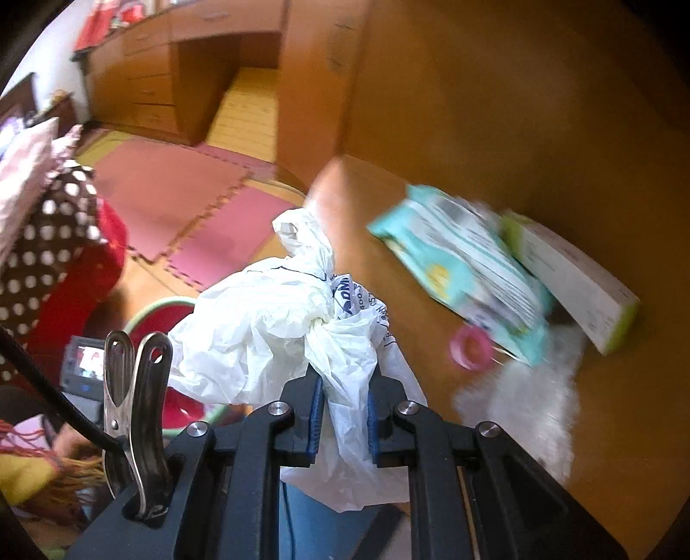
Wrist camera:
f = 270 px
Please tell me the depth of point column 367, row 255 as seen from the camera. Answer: 26.9 centimeters
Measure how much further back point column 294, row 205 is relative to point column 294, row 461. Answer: 88.1 centimeters
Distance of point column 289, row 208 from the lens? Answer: 93.4 centimeters
